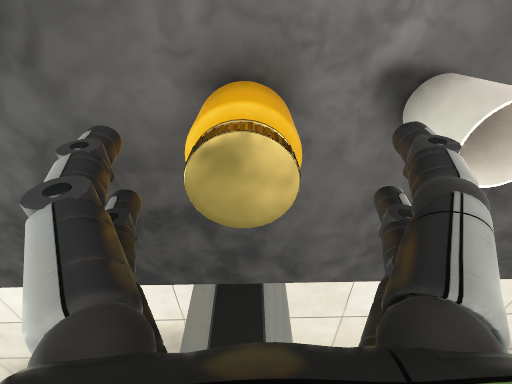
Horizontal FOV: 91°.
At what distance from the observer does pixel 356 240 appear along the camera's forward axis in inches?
13.47

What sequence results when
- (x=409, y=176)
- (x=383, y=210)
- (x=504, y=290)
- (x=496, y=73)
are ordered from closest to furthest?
(x=409, y=176)
(x=383, y=210)
(x=496, y=73)
(x=504, y=290)

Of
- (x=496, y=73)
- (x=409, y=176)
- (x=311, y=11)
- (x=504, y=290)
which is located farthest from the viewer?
(x=504, y=290)

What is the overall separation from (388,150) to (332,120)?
7.2cm

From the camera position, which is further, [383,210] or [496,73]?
[496,73]

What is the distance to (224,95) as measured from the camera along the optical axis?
189mm

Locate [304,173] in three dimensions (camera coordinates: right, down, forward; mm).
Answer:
(53, -20, 280)

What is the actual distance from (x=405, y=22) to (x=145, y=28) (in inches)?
8.10

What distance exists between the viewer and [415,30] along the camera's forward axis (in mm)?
204

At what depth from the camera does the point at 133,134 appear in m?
0.252

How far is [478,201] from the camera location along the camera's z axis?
0.220 feet

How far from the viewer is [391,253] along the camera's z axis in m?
0.105

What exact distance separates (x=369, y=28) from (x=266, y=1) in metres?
0.084

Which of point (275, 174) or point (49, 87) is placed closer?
point (275, 174)

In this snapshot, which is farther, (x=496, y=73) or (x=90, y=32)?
(x=496, y=73)

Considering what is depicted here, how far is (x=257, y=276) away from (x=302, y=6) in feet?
1.087

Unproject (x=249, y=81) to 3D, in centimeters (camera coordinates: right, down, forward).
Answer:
(-0.6, -9.5, 21.9)

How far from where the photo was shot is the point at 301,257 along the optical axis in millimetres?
361

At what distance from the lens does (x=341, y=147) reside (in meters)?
0.263

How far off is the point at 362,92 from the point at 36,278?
253mm

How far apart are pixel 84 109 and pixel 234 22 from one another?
158 mm

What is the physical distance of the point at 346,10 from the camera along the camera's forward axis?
0.196m

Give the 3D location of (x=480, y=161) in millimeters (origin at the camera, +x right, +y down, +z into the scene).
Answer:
(184, -25, 209)
